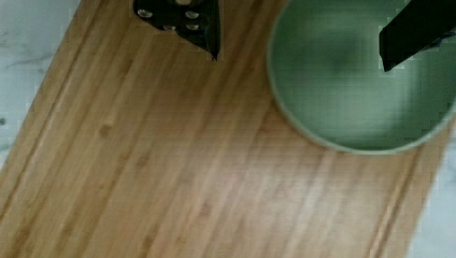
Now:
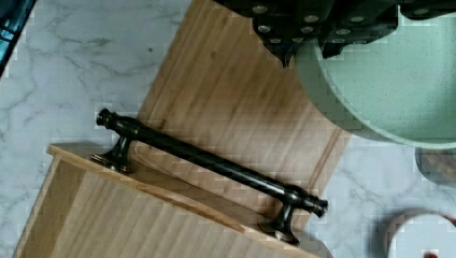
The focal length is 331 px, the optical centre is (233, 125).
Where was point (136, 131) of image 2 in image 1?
out of view
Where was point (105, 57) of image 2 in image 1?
out of view
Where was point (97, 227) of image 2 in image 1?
out of view
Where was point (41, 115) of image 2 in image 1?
out of view
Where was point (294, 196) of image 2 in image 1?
out of view
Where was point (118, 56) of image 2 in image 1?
out of view
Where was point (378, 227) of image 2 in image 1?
out of view
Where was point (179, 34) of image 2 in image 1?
[44, 96]
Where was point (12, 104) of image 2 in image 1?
out of view
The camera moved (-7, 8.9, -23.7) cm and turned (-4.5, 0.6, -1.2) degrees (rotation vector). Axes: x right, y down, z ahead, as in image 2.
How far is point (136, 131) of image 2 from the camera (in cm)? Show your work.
Same point in image 1: out of view, so can't triangulate
Depth by eye ≈ 42.0 cm
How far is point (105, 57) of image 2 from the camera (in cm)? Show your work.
Same point in image 1: out of view, so can't triangulate
Depth by eye ≈ 51.8 cm
